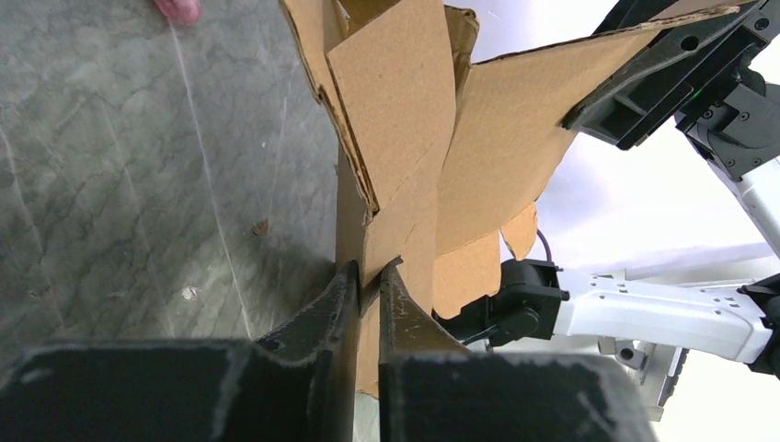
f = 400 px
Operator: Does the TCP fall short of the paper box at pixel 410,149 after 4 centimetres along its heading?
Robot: No.
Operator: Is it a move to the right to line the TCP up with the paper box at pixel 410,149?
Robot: Yes.
